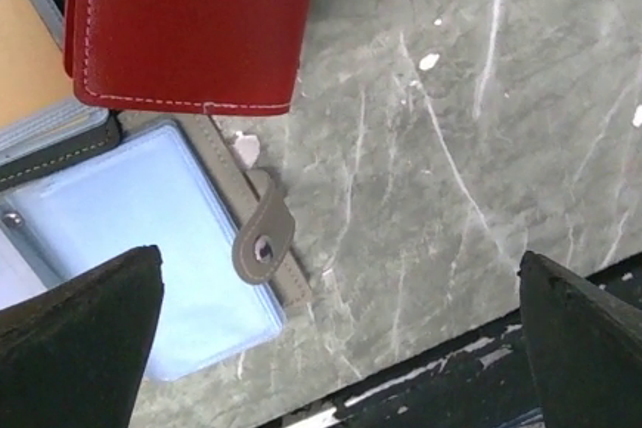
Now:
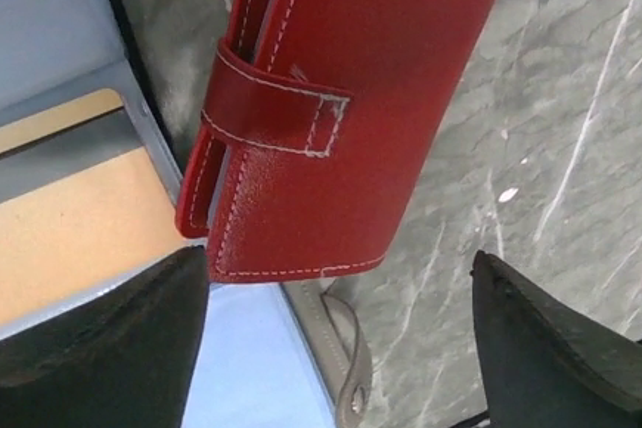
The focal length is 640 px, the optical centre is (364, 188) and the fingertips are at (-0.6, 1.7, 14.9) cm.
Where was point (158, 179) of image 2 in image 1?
[39, 20]
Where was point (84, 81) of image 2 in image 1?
out of view
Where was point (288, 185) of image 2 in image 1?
out of view
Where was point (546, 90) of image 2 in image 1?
out of view
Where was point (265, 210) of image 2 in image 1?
[122, 26]
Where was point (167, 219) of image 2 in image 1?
[55, 62]
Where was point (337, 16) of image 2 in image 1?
out of view
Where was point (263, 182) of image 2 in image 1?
out of view
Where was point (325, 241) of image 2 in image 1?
[200, 70]
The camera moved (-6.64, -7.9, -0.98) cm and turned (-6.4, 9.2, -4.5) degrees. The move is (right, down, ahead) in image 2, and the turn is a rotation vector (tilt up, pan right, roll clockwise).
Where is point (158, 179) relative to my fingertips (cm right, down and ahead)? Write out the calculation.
Match in image 1: (39, 20)
Lens distortion: small
With the camera's turn undone = (39, 20) rotated by (6.4, -9.2, 4.5) degrees = (-101, -115)
Parallax in y = -115 - 179 = -294 px
Pixels from centre = -115 - 188 = -303 px
Depth = (focal length * move down - pixels from centre * move ahead) / parallax = (640 * (-7.9) - (-303) * (-0.98)) / (-294) = (-5056 - 296.94) / (-294) = -5352.94 / (-294) = 18.2 cm
Right of the camera = (x - centre x) * depth / focal length = (158 - 364) * 18.2 / 640 = -5.9 cm
Down from the camera = (y - centre y) * depth / focal length = (179 - 188) * 18.2 / 640 = -0.3 cm
Offset = (right, down, depth) - fingertips = (-5.9, -0.3, 18.2) - (-0.6, 1.7, 14.9) = (-5.3, -2.0, 3.3) cm
Between the fingers? no
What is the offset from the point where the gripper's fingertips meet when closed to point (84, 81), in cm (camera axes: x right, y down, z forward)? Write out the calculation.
Match in image 1: out of view, so can't triangulate
Estimated depth: about 16.3 cm
Right of the camera = (x - centre x) * depth / focal length = (84 - 364) * 16.3 / 640 = -7.1 cm
Down from the camera = (y - centre y) * depth / focal length = (81 - 188) * 16.3 / 640 = -2.7 cm
Offset = (right, down, depth) - fingertips = (-7.1, -2.7, 16.3) - (-0.6, 1.7, 14.9) = (-6.5, -4.4, 1.4) cm
Between the fingers? no
